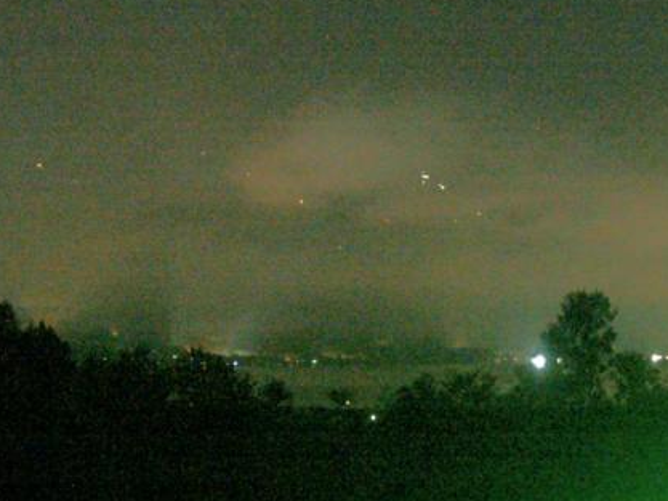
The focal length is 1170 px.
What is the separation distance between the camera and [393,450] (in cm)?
1254

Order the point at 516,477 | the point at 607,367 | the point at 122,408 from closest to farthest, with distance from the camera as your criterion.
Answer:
the point at 516,477, the point at 122,408, the point at 607,367

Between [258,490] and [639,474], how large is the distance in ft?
12.9

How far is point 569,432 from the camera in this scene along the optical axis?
500 inches

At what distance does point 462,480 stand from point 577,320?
32.0ft

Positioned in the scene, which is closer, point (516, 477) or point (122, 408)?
point (516, 477)

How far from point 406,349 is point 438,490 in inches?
362

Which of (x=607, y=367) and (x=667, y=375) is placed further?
(x=607, y=367)

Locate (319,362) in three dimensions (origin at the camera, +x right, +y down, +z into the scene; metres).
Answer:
(-0.27, 2.14, 22.42)

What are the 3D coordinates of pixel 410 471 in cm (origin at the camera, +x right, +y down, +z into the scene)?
(81, 231, 1227)

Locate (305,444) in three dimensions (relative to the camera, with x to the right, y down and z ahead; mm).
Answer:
(-308, 2096, 12751)

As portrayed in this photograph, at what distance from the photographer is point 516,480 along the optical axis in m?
11.9

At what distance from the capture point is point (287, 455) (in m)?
12.6

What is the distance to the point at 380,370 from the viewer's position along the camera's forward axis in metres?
20.8

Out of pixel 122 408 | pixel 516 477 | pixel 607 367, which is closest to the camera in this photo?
pixel 516 477

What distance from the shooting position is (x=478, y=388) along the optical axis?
17197 millimetres

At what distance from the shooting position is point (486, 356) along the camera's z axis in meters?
19.5

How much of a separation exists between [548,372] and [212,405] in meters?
7.14

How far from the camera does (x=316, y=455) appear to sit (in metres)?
12.5

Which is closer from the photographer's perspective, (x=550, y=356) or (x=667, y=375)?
(x=667, y=375)

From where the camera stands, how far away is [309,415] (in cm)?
1458

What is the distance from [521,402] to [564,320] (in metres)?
6.65

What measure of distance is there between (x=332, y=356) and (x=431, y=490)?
10765mm
